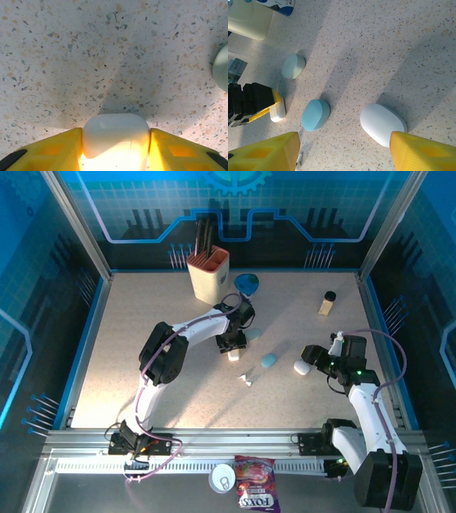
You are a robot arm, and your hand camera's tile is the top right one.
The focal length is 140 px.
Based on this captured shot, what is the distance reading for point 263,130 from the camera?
37.6cm

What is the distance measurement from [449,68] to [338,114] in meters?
0.17

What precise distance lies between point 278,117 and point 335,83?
16.4 centimetres

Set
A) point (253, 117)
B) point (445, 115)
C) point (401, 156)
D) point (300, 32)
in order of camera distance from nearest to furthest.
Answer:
point (401, 156) → point (445, 115) → point (253, 117) → point (300, 32)

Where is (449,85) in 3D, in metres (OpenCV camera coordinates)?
(0.119, -0.001, 0.153)

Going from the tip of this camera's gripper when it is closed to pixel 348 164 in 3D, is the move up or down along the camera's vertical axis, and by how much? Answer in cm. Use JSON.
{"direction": "down", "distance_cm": 8.6}

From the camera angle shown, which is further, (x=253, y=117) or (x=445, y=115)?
(x=253, y=117)

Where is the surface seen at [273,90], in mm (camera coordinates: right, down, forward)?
(-147, 7, 296)

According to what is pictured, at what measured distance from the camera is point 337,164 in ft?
0.74

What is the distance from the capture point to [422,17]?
178 mm

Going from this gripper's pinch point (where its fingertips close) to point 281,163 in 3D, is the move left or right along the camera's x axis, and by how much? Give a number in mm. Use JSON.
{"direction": "left", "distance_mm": 32}

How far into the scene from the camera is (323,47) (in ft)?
0.91

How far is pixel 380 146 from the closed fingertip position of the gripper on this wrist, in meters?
0.12

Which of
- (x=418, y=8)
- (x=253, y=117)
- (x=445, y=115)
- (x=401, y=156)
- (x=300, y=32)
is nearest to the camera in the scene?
(x=401, y=156)

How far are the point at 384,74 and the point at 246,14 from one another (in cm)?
40.9

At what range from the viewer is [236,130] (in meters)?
0.48

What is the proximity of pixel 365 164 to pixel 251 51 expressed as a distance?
20.24 inches

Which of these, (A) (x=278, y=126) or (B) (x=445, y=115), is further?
(A) (x=278, y=126)

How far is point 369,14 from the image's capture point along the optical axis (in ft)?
0.73

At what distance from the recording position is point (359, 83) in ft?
0.72

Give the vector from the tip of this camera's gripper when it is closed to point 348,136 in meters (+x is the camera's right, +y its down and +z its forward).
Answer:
(0.009, 0.043, 0.127)

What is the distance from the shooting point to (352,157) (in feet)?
0.69

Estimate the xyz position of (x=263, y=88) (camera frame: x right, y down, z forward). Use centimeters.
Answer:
(-15.8, 0.4, 27.9)

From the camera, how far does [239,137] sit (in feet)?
1.50

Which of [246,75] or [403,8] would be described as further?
[246,75]

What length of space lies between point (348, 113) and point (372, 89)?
0.182 ft

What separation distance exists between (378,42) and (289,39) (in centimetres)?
24.6
